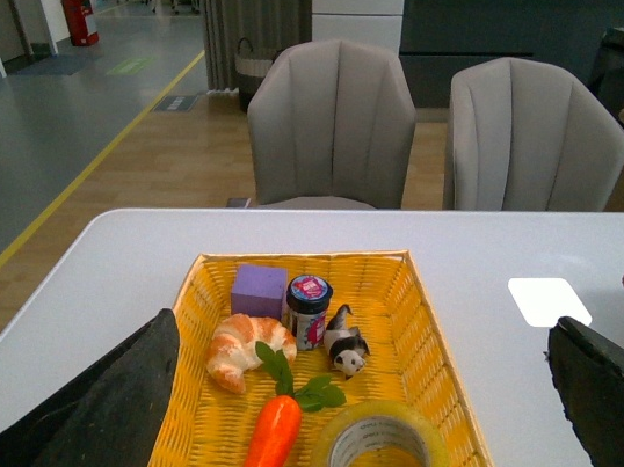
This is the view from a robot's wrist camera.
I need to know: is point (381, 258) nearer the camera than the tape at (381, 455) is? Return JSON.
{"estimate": false}
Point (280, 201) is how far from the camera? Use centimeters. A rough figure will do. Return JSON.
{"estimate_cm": 140}
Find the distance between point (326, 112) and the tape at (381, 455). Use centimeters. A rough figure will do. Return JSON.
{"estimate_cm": 99}
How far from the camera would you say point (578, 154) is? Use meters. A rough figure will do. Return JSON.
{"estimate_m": 1.10}
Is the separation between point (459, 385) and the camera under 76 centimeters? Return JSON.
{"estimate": true}
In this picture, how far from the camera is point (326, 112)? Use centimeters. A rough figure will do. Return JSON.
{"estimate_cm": 126}
